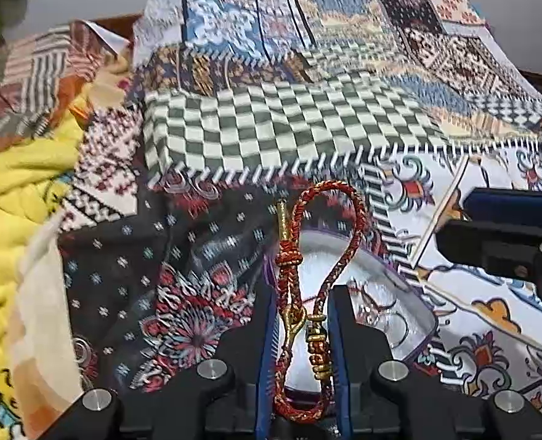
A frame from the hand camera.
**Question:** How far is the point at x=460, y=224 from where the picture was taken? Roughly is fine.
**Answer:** 13 centimeters

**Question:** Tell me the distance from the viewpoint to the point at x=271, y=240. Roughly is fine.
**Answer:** 25 centimeters

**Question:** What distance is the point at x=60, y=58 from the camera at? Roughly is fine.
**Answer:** 77 centimeters

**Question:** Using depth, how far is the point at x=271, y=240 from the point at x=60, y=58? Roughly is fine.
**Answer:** 84 centimeters

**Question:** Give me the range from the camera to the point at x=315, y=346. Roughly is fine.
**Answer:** 12 centimeters

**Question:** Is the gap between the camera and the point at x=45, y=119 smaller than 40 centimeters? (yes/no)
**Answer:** No

